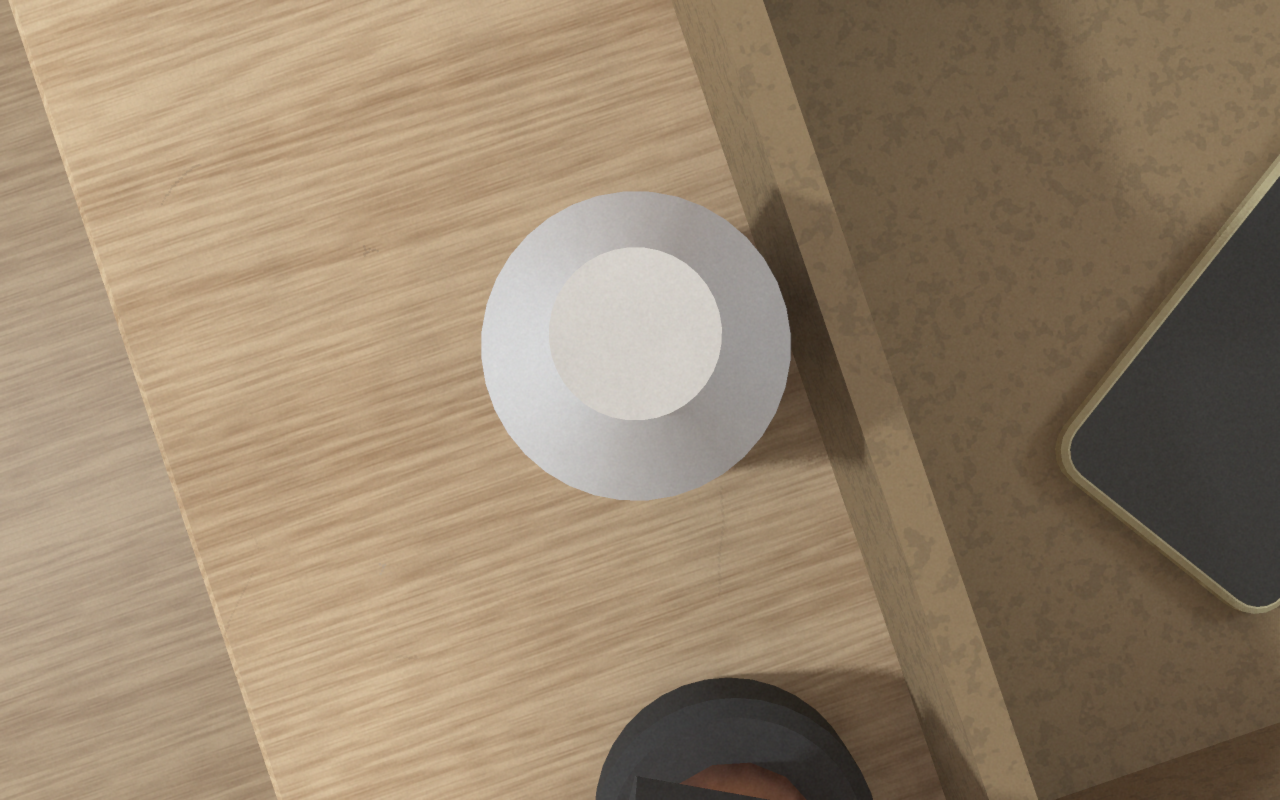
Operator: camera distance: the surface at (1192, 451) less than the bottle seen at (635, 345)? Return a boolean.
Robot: False
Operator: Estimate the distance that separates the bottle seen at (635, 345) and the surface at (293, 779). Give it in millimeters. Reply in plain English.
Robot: It comes to 200 mm.
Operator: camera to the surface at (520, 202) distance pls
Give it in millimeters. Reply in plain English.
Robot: Roughly 380 mm from the viewpoint.
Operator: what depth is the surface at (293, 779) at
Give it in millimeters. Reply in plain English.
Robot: Depth: 378 mm.
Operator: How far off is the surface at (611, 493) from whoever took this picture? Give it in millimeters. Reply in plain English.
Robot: Depth: 281 mm.
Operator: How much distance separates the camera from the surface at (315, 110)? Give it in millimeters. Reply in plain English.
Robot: I'd say 380 mm.
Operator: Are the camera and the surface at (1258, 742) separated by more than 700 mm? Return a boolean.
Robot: False
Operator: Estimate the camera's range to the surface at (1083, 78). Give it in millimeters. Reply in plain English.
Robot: The camera is 377 mm from the surface at (1083, 78).
